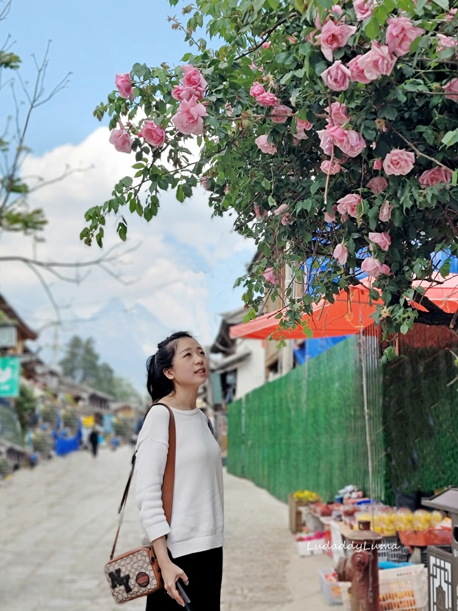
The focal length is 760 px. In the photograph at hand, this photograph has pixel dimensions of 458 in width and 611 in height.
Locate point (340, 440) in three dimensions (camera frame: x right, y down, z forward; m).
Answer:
(1.34, 1.61, 9.09)

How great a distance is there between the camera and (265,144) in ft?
9.18

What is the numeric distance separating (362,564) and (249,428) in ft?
56.0

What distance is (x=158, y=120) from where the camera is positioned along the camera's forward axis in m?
2.87

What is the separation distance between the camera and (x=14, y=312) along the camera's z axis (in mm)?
40719

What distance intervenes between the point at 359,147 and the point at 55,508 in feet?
51.1

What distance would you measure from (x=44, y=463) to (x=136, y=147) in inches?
1509

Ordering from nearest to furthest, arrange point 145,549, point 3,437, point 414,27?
point 414,27 < point 145,549 < point 3,437

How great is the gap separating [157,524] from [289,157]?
58.8 inches

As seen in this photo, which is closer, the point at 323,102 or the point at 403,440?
the point at 323,102

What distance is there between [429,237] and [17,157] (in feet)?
21.2

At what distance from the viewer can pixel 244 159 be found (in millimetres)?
3051

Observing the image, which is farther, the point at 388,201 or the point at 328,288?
the point at 328,288

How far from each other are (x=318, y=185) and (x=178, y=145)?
2.09 ft

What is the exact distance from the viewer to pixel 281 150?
293 cm

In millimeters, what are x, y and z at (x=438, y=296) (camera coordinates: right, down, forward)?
(1409, -58, 5113)

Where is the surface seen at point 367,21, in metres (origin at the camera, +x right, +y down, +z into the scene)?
(0.40, -0.82, 2.20)

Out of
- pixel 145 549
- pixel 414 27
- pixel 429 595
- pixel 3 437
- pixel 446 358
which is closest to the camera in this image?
pixel 414 27

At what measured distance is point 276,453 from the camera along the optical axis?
1608 cm

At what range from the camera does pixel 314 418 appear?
1118 cm

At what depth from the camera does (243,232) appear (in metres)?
3.46

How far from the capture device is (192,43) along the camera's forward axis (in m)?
3.15

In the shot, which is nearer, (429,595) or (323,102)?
(323,102)
